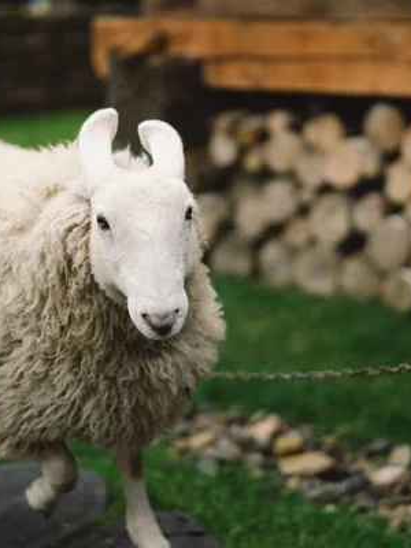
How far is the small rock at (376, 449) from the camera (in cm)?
390.4
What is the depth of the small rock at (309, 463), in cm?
383.2
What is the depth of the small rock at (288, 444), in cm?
401.6
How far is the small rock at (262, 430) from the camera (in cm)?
418.4
